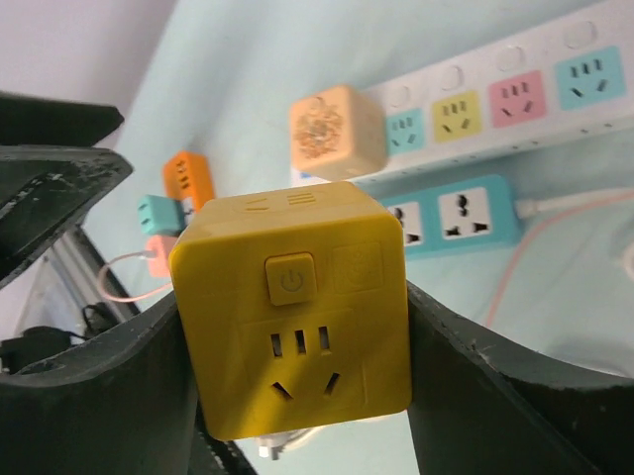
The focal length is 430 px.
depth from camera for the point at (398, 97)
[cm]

34.6 cm

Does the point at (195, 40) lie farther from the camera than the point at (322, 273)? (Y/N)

Y

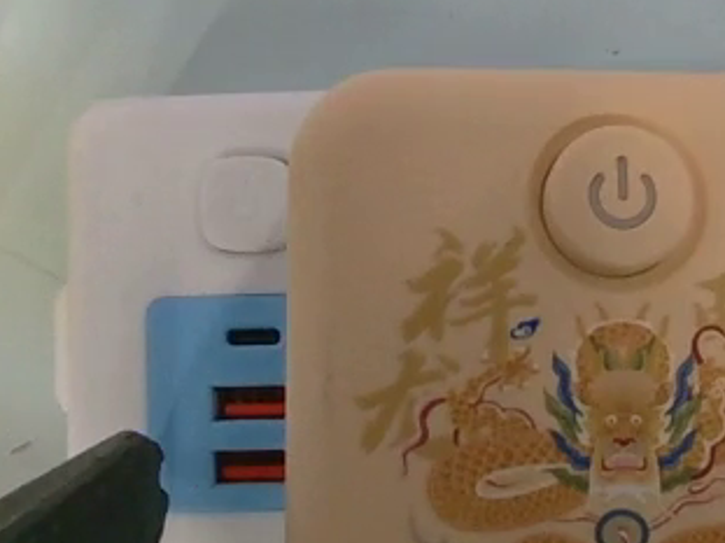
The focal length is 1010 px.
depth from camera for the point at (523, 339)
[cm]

8.5 cm

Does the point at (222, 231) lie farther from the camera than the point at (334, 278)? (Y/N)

Y

